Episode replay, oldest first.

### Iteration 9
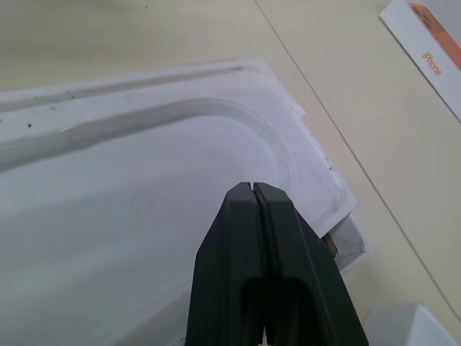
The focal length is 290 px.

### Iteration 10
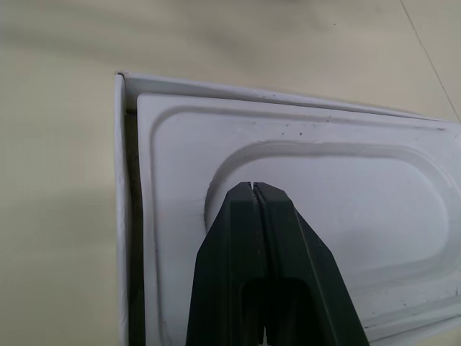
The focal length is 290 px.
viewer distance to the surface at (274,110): 124 mm
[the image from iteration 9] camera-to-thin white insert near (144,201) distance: 100 mm
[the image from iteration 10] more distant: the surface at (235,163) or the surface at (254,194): the surface at (235,163)
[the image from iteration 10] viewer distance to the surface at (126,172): 97 mm
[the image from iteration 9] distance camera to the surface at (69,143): 100 mm
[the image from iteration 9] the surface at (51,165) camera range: 96 mm
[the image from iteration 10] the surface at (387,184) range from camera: 132 mm
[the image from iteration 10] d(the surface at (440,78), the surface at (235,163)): 260 mm
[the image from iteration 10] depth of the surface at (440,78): 261 mm
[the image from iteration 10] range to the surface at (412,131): 148 mm
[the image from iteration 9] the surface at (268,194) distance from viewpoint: 80 mm
